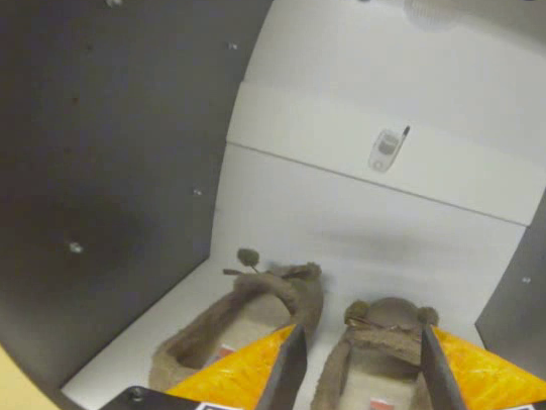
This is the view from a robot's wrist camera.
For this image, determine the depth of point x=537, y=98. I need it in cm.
Around 23.7 cm.
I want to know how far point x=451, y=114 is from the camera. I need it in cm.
Point x=451, y=114 sits about 27.6 cm away.
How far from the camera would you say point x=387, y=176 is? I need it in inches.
Roughly 12.4 in.
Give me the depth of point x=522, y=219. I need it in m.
0.271 m or so.
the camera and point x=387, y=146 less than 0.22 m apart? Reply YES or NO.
NO
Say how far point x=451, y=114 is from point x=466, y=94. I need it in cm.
Looks like 2.9 cm.
